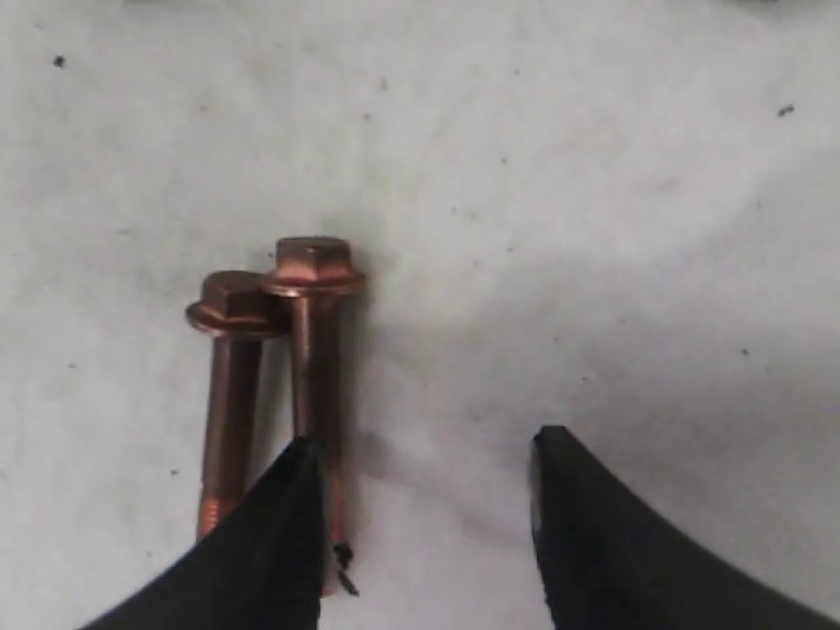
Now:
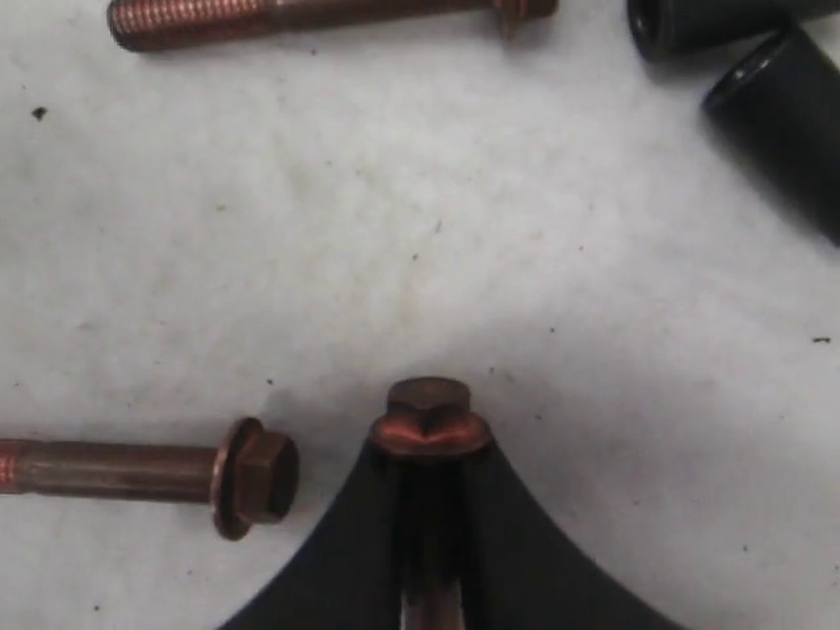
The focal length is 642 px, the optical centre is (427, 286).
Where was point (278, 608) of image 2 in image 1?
on the gripper
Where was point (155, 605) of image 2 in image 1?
hidden
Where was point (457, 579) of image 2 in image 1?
moved
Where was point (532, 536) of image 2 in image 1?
on the gripper
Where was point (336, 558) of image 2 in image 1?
on the gripper
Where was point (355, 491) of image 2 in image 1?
on the gripper
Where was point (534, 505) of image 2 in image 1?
on the gripper
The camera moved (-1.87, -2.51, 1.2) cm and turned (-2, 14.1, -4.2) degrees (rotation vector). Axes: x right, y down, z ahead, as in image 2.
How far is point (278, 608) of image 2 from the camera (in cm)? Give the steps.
Same point in image 1: it moves with the camera, so can't triangulate
Depth by eye ≈ 6.9 cm
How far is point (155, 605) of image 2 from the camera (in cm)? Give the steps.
Same point in image 1: hidden, so can't triangulate
Depth by eye ≈ 12.6 cm
